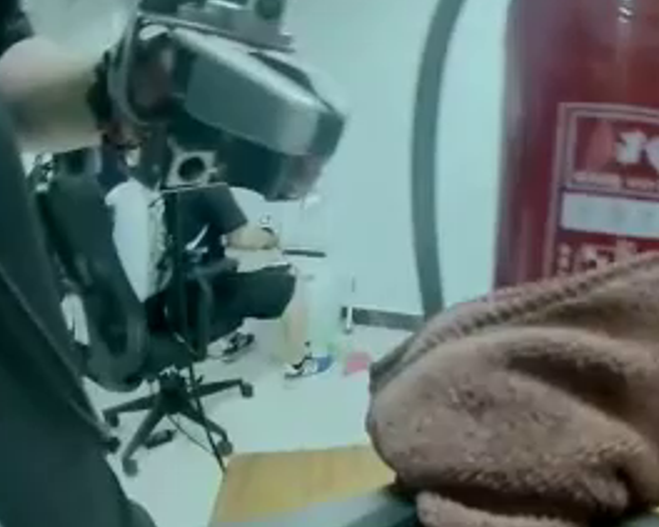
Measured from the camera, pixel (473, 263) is two hundred eight centimetres away.
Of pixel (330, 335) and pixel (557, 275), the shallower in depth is pixel (557, 275).
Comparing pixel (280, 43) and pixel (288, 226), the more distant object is pixel (288, 226).
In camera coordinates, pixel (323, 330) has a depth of two hundred thirty-nine centimetres.
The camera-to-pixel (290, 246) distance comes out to two hundred forty-nine centimetres.
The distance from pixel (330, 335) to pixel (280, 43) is two hundred twenty-four centimetres.
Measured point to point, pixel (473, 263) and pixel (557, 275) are two hundred seven centimetres apart.
